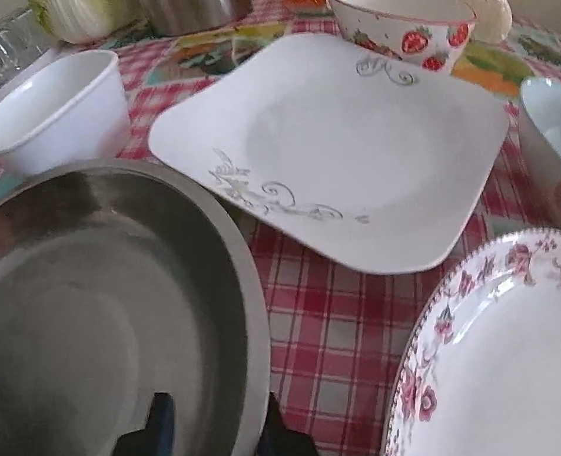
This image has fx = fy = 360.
Of the spot at (130,131) and the steel bowl at (70,342), which one is farther from the camera?
A. the spot at (130,131)
B. the steel bowl at (70,342)
-> A. the spot at (130,131)
Does the table at (324,319) fall at a range of less than 30 cm from the camera?
A. No
B. Yes
-> B. Yes
Of the spot at (13,366) and the spot at (129,70), which lies nearer to the camera?
A. the spot at (129,70)
B. the spot at (13,366)
-> B. the spot at (13,366)
Judging by depth only, is the spot at (109,106) nearer to the viewer than the spot at (41,335)?
A. No
B. Yes
-> A. No
What's the depth to the spot at (109,432)?
A. 17.3 cm
B. 12.0 cm
-> B. 12.0 cm
What distance is there between the spot at (129,70) and the spot at (109,106)?
A. 14.1 cm
B. 29.4 cm
C. 61.6 cm
-> A. 14.1 cm
Taking depth into account, what's the distance between the table at (324,319) and the steel bowl at (70,342)?
A. 3.6 cm
B. 22.5 cm
C. 12.2 cm
D. 6.6 cm
-> C. 12.2 cm
What's the range from the camera to the spot at (346,229)?
A. 25.0 cm
B. 15.1 cm
C. 69.1 cm
D. 41.6 cm
-> B. 15.1 cm
